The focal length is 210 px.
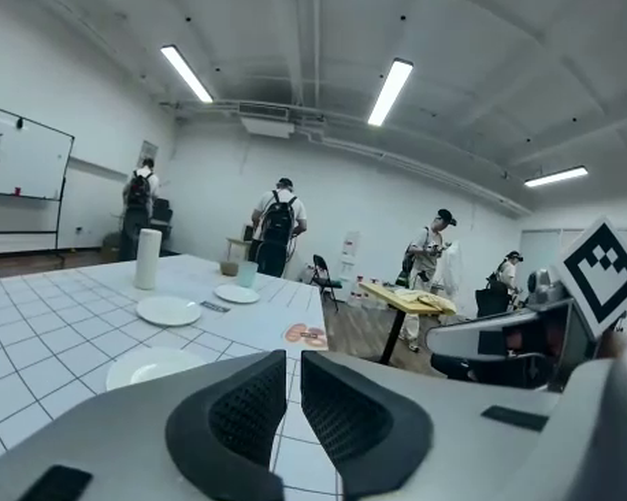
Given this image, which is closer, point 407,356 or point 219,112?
point 407,356

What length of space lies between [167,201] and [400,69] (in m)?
4.74

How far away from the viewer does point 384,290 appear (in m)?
1.69

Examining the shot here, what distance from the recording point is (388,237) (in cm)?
398.8

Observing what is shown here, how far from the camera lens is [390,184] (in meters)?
3.98

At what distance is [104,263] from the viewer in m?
2.31

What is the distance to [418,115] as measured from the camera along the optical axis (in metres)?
3.27

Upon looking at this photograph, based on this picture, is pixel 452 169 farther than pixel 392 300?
Yes

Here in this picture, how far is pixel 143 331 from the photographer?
31.3 cm

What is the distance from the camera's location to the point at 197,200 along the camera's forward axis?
3.94m

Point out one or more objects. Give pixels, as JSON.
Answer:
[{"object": "whiteboard", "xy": [25, 156]}]

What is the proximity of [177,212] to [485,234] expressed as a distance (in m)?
6.88

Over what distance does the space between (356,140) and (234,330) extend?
4252 millimetres

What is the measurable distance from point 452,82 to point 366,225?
9.261ft

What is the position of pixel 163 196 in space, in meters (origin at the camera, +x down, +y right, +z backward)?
(-1.239, -3.369, -3.922)

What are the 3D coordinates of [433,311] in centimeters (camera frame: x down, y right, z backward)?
(44.1, 87.6, -138.1)

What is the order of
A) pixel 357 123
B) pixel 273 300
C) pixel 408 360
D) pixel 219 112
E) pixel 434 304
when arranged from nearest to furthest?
pixel 273 300, pixel 434 304, pixel 408 360, pixel 357 123, pixel 219 112

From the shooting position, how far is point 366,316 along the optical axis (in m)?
3.28
